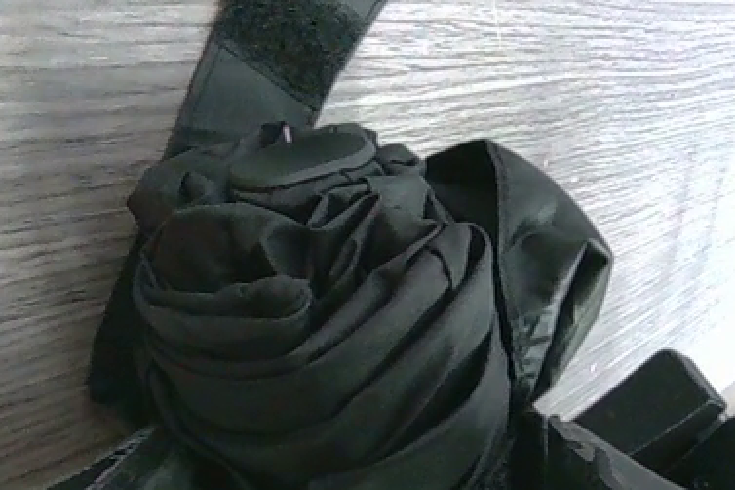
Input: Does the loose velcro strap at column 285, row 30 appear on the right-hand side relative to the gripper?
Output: Nope.
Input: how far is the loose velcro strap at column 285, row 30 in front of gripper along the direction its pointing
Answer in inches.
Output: 2.1 inches.
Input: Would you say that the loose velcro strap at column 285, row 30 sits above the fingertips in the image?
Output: Yep.
